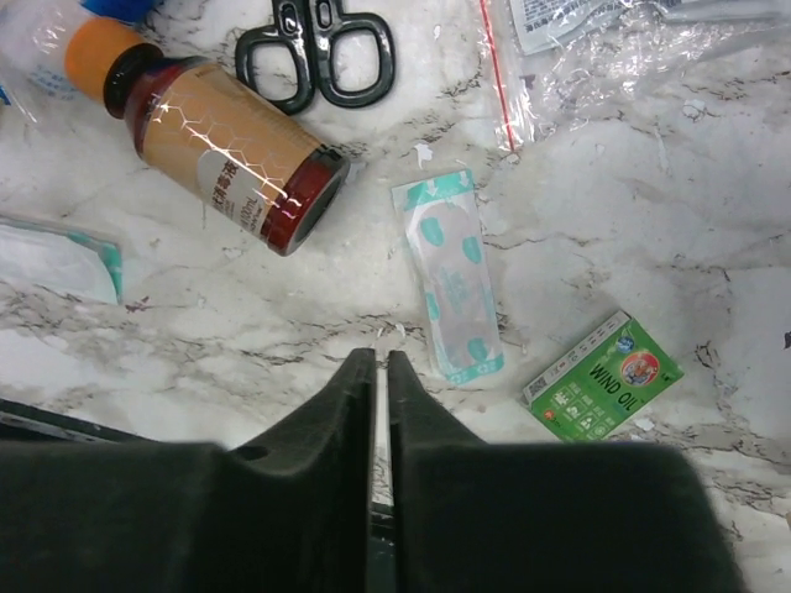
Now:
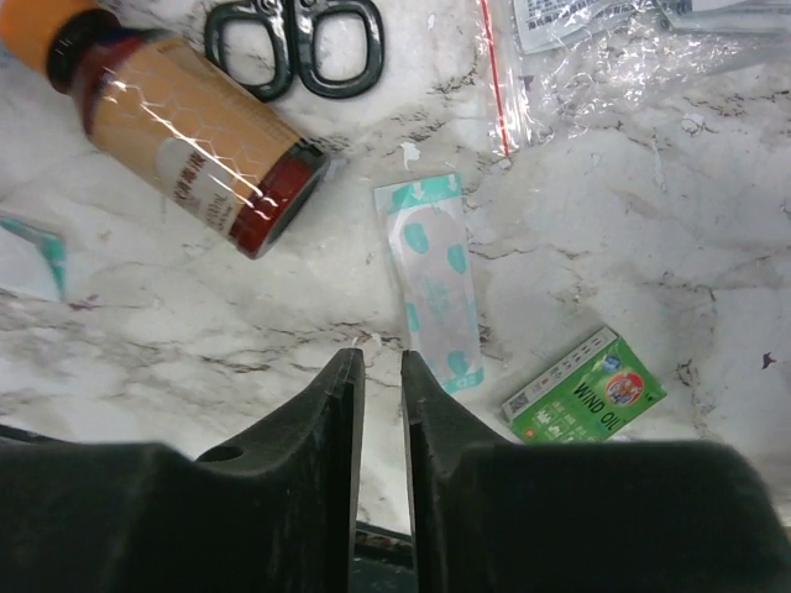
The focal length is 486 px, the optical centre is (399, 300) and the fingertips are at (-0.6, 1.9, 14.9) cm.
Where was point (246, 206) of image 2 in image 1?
[274, 207]
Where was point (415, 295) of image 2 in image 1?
[434, 286]
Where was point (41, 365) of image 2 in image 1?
[103, 362]
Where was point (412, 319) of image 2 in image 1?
[432, 309]
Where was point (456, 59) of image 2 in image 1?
[462, 65]
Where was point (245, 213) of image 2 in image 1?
[273, 213]
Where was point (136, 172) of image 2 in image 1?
[180, 183]
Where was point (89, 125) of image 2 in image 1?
[140, 144]
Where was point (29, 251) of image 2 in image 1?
[92, 259]
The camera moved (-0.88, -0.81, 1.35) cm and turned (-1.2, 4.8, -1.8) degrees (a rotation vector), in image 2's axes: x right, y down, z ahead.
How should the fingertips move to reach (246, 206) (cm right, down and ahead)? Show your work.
Same point in image 1: (274, 207)
Lens distortion: small
With the camera's turn undone = (274, 207) rotated by (1.2, -4.8, 1.8) degrees = (232, 189)
Disparity in y = 189 - 206 = -17 px
Pixels from centre = 189 - 300 = -111 px
Depth = (focal length * move down - pixels from centre * move ahead) / disparity = (486 * (-0.81) - (-111) * 1.35) / (-17) = (-393.66 - (-149.85)) / (-17) = -243.81 / (-17) = 14.3 cm
Right of the camera = (x - centre x) * depth / focal length = (246 - 399) * 14.3 / 486 = -4.5 cm
Down from the camera = (y - centre y) * depth / focal length = (206 - 300) * 14.3 / 486 = -2.8 cm
From the fingertips = (right, down, depth) - fingertips = (-4.5, -2.8, 14.3) - (-0.6, 1.9, 14.9) = (-3.9, -4.7, -0.6) cm
Between the fingers? no
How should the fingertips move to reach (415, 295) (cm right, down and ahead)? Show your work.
Same point in image 1: (434, 286)
Lens distortion: small
With the camera's turn undone = (434, 286) rotated by (1.2, -4.8, 1.8) degrees = (394, 276)
Disparity in x = 394 - 415 = -21 px
Pixels from centre = 394 - 399 = -5 px
Depth = (focal length * move right - pixels from centre * move ahead) / disparity = (486 * (-0.88) - (-5) * 1.35) / (-21) = (-427.68 - (-6.75)) / (-21) = -420.93 / (-21) = 20.0 cm
Right of the camera = (x - centre x) * depth / focal length = (415 - 399) * 20.0 / 486 = 0.7 cm
Down from the camera = (y - centre y) * depth / focal length = (295 - 300) * 20.0 / 486 = -0.2 cm
From the fingertips = (right, down, depth) - fingertips = (0.7, -0.2, 20.0) - (-0.6, 1.9, 14.9) = (1.3, -2.1, 5.1) cm
Between the fingers? no
